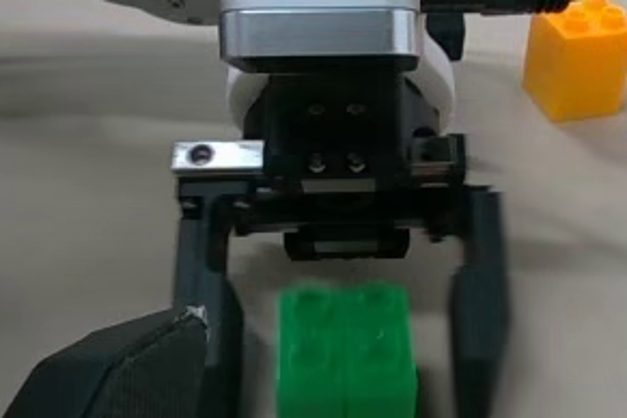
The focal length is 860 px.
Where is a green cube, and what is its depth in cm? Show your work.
Position in the image: (345, 371)
Edges: (276, 387), (416, 383)
Apparent span = sqrt((416 - 276)^2 + (387 - 383)^2) = 140 px
Physical span: about 3.2 cm
Distance from the camera = focal length * physical span / apparent span = 860 * 3.2 / 140 = 19.7 cm
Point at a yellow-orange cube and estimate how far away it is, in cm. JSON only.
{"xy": [580, 48], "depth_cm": 33.0}
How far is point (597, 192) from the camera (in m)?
0.317
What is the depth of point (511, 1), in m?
0.240
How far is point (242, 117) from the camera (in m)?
0.252
